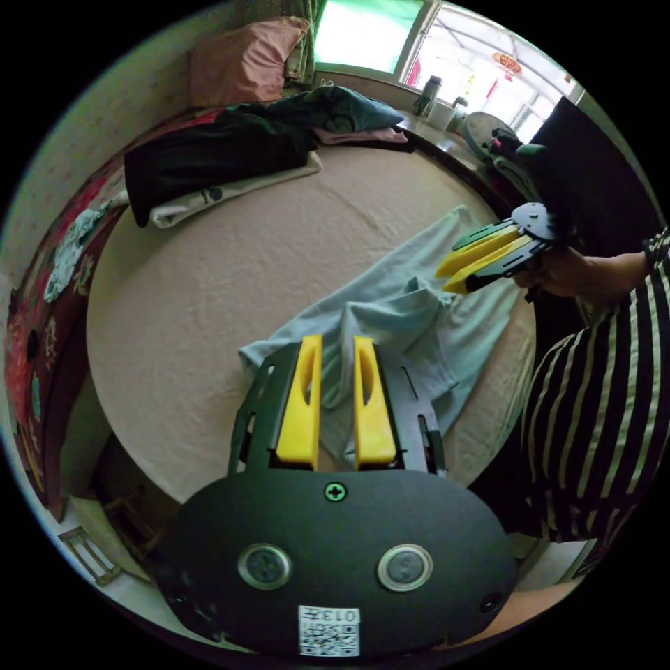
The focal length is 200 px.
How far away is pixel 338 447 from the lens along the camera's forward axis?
0.613 feet

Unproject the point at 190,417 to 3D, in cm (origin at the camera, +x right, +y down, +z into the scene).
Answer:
(-16.2, 8.3, 16.8)

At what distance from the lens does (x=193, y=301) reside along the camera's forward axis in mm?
201

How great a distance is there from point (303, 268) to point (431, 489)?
0.806 feet

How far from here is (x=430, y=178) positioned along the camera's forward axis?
1.233 ft

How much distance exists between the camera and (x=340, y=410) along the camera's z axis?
0.198 m

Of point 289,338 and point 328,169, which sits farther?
point 328,169

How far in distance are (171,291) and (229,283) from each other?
89 mm

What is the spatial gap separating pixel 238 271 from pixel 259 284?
0.119ft

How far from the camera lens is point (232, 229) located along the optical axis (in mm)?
237

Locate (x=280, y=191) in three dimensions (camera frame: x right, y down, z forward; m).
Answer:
(-0.101, -0.257, 0.273)

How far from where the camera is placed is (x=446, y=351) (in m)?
0.240

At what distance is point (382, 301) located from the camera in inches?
8.85

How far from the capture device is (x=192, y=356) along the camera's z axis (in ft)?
0.607

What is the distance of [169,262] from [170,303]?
73 mm

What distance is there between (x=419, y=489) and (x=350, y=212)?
0.343 metres

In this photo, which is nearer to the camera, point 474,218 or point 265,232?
point 265,232

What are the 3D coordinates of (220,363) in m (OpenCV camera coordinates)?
(-0.129, 0.025, 0.190)

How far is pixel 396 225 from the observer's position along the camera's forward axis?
28.7 centimetres

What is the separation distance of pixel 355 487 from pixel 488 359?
312 millimetres

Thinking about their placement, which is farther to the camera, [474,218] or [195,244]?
[474,218]
